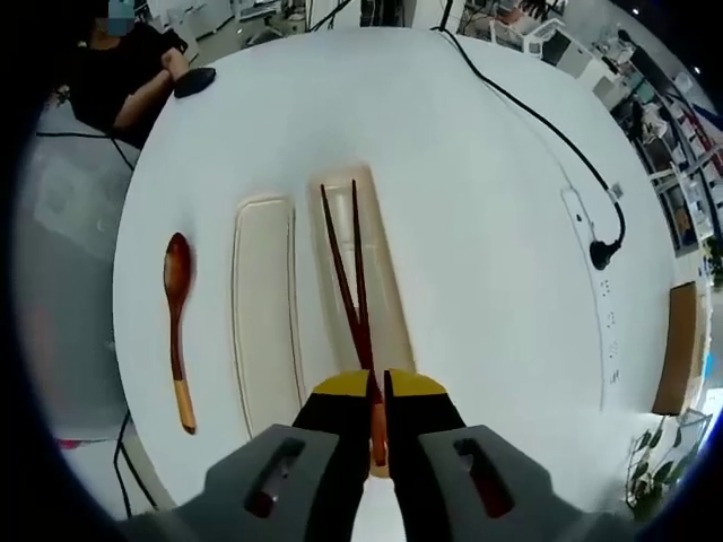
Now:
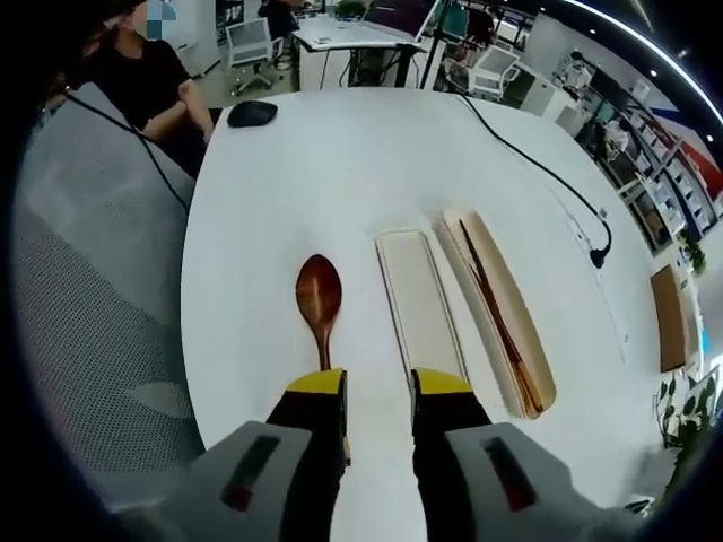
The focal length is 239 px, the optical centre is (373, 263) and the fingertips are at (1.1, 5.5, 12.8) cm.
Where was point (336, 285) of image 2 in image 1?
[186, 266]
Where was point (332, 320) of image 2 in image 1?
[182, 302]
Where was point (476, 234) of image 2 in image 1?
[362, 198]
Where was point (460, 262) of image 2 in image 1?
[324, 236]
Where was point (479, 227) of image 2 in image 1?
[369, 189]
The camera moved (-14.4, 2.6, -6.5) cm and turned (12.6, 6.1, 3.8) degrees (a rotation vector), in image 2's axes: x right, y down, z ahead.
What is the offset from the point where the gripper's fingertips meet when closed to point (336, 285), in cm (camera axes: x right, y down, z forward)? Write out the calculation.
In image 1: (186, 266)
Lens distortion: too large to triangulate
Estimated depth ≈ 20.3 cm
Right of the camera = (x - centre x) * depth / focal length = (336 - 373) * 20.3 / 239 = -3.1 cm
Down from the camera = (y - centre y) * depth / focal length = (285 - 263) * 20.3 / 239 = 1.9 cm
From the fingertips = (right, down, depth) - fingertips = (-3.1, 1.9, 20.3) - (1.1, 5.5, 12.8) = (-4.2, -3.6, 7.5) cm
Between the fingers? no
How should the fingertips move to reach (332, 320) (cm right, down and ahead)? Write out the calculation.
In image 1: (182, 302)
Lens distortion: too large to triangulate
Estimated depth ≈ 19.3 cm
Right of the camera = (x - centre x) * depth / focal length = (332 - 373) * 19.3 / 239 = -3.3 cm
Down from the camera = (y - centre y) * depth / focal length = (320 - 263) * 19.3 / 239 = 4.6 cm
From the fingertips = (right, down, depth) - fingertips = (-3.3, 4.6, 19.3) - (1.1, 5.5, 12.8) = (-4.4, -0.9, 6.5) cm
Between the fingers? no
